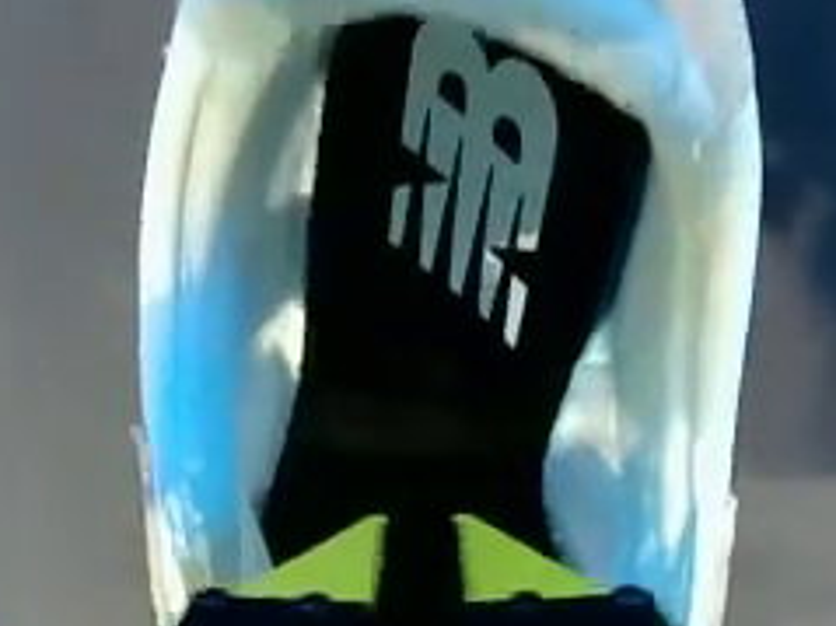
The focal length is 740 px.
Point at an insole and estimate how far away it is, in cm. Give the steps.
Position in the image: (473, 211)
Edges: (306, 283), (594, 324)
Size in pixels = sqrt((594 - 306)^2 + (324 - 283)^2) = 291 px
Physical size ≈ 5.5 cm
Distance = focal length * physical size / size in pixels = 740 * 5.5 / 291 = 14.0 cm
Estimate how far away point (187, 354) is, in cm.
10.7
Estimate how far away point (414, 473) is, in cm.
14.4
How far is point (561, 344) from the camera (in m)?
0.137
